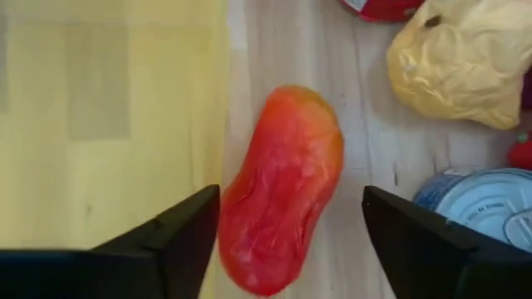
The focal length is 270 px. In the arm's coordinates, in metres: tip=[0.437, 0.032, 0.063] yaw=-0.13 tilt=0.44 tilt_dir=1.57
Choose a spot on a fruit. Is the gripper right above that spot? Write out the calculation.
Fruit: at (278, 194)
Going straight down, the gripper lands at: (290, 192)
Gap right in the image ≈ -0.006 m
Gap up in the image ≈ -0.002 m
Image right, in the arm's axes = (cos(yaw), sin(yaw)) = (cos(-0.13), sin(-0.13)) = (0.992, -0.130)
Image up, in the arm's axes = (-sin(yaw), cos(yaw)) = (0.130, 0.992)
Move = gap right × image right + gap up × image up = -0.006 × (0.992, -0.130) + (-0.002) × (0.130, 0.992) = (-0.006, -0.001) m
Goal = tip + move = (0.437, 0.032) + (-0.006, -0.001) = (0.431, 0.031) m
Length of the move = √((-0.006)² + (-0.001)²) = 0.006 m
Lined up (within 0.02 m)? 0.006 < 0.02, so yes
